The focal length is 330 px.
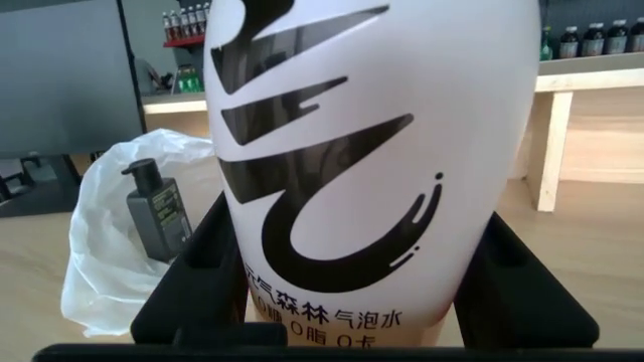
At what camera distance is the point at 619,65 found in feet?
1.124

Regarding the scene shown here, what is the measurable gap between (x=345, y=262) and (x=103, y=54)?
0.756 meters

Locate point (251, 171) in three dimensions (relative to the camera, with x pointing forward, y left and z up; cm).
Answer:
(6.5, 1.3, 0.2)

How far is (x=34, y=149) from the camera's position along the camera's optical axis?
2.411ft

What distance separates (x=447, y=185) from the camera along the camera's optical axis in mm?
62

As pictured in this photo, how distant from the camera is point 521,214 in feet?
1.446

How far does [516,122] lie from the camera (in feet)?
0.202

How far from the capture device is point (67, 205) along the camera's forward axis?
27.93 inches

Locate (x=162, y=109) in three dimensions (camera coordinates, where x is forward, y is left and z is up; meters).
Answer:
(0.630, 0.297, 0.136)

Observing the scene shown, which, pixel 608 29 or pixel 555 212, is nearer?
pixel 555 212

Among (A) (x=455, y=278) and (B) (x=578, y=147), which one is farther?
(B) (x=578, y=147)

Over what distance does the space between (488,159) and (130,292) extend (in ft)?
1.366

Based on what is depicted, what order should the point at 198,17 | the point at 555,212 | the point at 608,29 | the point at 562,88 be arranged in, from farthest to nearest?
1. the point at 198,17
2. the point at 608,29
3. the point at 555,212
4. the point at 562,88

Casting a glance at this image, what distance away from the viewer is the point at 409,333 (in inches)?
3.19

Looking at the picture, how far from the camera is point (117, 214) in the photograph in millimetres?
449

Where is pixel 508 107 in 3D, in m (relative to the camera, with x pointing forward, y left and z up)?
(0.058, -0.034, 0.013)

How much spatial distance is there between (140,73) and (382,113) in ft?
2.465

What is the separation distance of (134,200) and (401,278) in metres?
0.434

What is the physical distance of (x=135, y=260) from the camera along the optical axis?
433mm

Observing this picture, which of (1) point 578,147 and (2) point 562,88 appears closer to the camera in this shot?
(2) point 562,88

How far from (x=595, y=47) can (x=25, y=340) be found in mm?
1159

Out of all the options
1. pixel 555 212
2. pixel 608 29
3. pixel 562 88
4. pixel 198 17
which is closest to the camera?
pixel 562 88

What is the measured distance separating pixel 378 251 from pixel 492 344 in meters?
0.036
